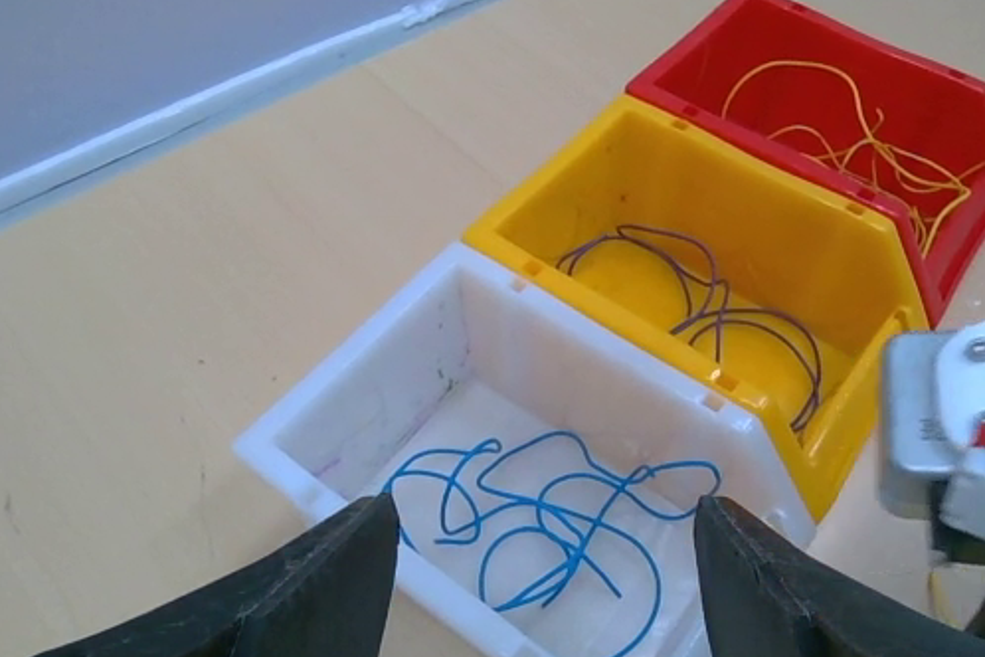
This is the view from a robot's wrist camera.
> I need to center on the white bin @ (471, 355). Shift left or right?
left
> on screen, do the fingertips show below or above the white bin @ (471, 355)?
below
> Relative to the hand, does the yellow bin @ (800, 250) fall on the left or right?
right
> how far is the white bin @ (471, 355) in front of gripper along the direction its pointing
159 millimeters
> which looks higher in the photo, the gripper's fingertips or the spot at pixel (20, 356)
the spot at pixel (20, 356)
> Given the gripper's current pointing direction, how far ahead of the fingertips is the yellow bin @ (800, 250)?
201 millimeters
